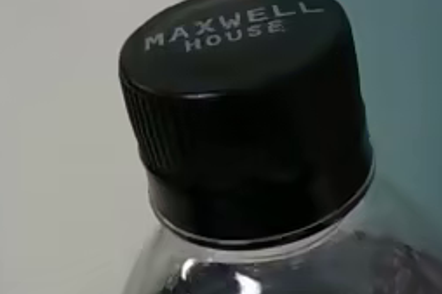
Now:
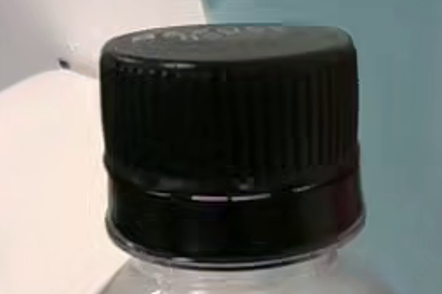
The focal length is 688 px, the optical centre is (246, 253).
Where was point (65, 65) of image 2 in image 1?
out of view
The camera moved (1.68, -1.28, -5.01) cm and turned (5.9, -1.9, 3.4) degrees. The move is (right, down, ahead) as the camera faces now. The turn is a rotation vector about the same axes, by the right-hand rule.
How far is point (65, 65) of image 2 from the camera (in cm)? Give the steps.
Same point in image 1: out of view, so can't triangulate
Depth ≈ 81.3 cm
